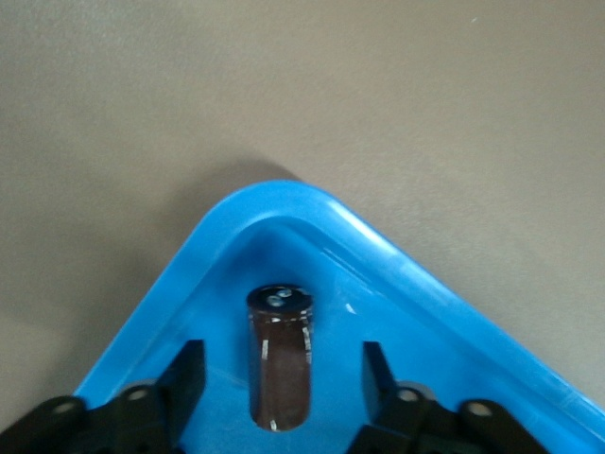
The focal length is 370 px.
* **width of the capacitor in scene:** 2.6 cm.
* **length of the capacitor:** 6.3 cm.
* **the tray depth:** 14.6 cm.
